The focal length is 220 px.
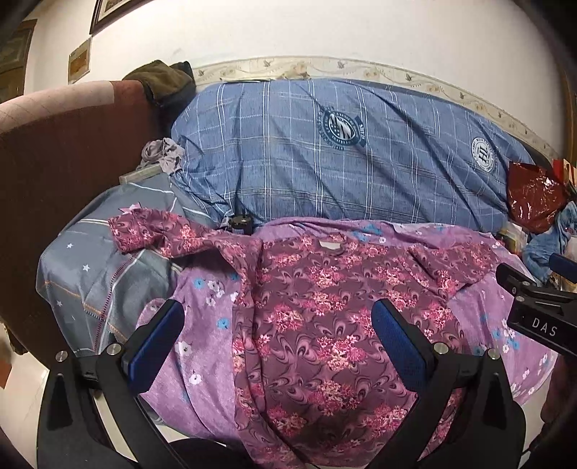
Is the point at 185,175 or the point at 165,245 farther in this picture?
the point at 185,175

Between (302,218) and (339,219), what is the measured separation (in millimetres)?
105

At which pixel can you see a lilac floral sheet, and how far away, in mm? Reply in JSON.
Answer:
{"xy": [202, 361], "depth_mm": 276}

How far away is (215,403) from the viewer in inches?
9.06

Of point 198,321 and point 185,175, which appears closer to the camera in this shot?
point 198,321

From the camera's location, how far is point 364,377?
0.797 ft

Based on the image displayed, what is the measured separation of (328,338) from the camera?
11.92 inches

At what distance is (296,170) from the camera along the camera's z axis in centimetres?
59.5

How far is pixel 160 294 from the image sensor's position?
361 millimetres

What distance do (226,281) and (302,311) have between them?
6.51 inches

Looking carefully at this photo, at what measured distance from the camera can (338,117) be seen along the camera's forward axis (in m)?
0.548

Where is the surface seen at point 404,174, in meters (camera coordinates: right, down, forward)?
(0.364, -0.176, 0.546)

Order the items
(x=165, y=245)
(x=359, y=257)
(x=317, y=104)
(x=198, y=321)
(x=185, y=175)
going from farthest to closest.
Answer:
(x=185, y=175) → (x=317, y=104) → (x=359, y=257) → (x=165, y=245) → (x=198, y=321)

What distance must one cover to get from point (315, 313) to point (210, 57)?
1020 mm

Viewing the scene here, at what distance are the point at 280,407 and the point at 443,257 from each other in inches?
20.11

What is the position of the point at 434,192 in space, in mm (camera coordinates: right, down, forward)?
(472, -131, 536)

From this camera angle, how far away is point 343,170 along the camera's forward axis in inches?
22.88

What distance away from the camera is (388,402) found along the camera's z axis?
0.207 m
